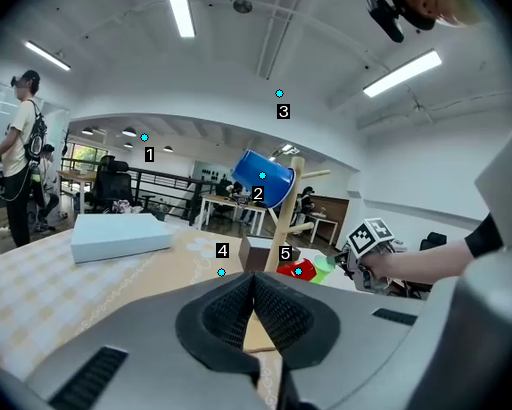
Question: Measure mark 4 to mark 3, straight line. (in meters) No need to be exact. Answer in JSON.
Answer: {"answer_m": 3.5}

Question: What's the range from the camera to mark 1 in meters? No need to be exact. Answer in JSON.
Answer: {"answer_m": 4.0}

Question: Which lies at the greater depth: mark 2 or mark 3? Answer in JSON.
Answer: {"answer": "mark 3"}

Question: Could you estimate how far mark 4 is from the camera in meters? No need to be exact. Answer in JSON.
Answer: {"answer_m": 0.4}

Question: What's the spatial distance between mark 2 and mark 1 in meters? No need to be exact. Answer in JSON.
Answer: {"answer_m": 6.3}

